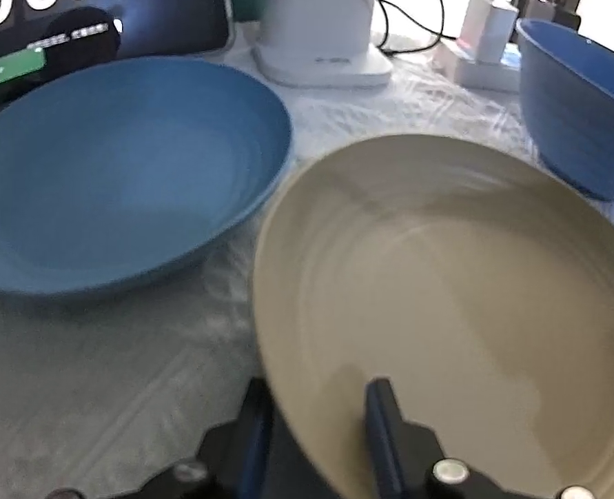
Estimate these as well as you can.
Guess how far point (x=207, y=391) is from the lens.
Roughly 137 mm
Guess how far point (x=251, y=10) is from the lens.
Roughly 346 mm
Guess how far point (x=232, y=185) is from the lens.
Roughly 204 mm
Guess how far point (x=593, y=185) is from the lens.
Roughly 226 mm
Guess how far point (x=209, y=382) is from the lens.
Roughly 140 mm
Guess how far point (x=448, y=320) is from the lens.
Roughly 157 mm
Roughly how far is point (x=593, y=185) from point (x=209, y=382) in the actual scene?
Roughly 252 mm
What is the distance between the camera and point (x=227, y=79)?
Roughly 245 mm
